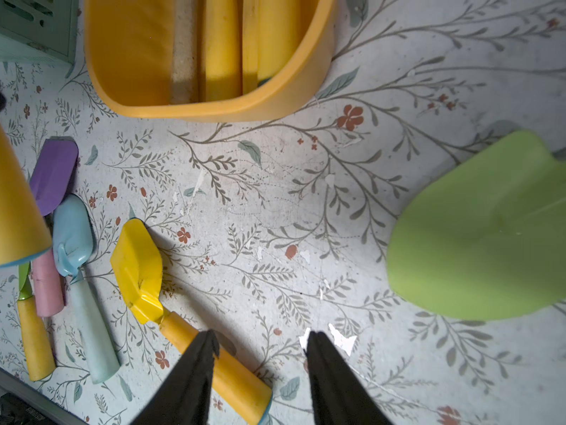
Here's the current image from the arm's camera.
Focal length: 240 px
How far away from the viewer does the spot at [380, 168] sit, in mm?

156 mm

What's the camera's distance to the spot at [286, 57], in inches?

4.8 in

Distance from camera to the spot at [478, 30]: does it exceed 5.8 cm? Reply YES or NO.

YES

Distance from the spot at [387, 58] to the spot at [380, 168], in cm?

6.2 cm

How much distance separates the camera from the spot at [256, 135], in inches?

7.2 in

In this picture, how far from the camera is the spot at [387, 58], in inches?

5.9 in

